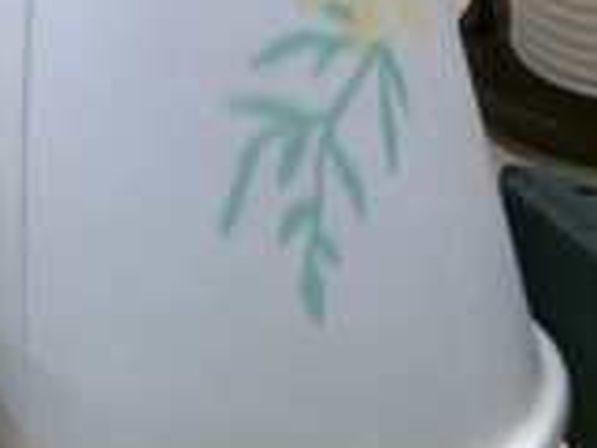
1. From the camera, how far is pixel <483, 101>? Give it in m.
0.240 m
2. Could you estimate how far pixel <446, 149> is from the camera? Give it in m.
0.064 m
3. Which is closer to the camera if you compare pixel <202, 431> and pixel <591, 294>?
pixel <202, 431>
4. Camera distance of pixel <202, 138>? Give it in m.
0.054 m
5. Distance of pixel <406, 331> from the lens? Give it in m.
0.062 m
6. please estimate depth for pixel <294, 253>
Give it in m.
0.057 m
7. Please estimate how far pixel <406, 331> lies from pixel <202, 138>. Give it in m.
0.021 m
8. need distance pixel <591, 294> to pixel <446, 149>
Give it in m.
0.025 m
